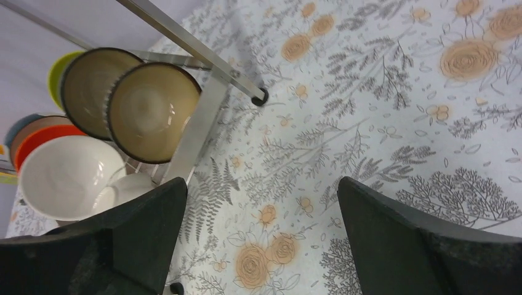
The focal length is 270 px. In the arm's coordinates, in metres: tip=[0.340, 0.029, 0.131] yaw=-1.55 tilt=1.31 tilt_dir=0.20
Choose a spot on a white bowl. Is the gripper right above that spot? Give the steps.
White bowl: at (71, 166)
Spot straight below the gripper: (337, 212)
Gap right in the image ≈ -0.336 m
Gap up in the image ≈ 0.078 m
Image right, in the arm's axes = (cos(yaw), sin(yaw)) = (cos(-1.55), sin(-1.55)) = (0.021, -1.000)
Image up, in the arm's axes = (-sin(yaw), cos(yaw)) = (1.000, 0.021)
Move = gap right · image right + gap up · image up = -0.336 · (0.021, -1.000) + 0.078 · (1.000, 0.021) = (0.071, 0.338) m
New position = tip + move = (0.340, 0.029) + (0.071, 0.338) = (0.411, 0.367) m
Length of the move = √(0.071² + 0.338²) = 0.345 m
Lined up (within 0.02 m)? 0.345 ≥ 0.02, so no
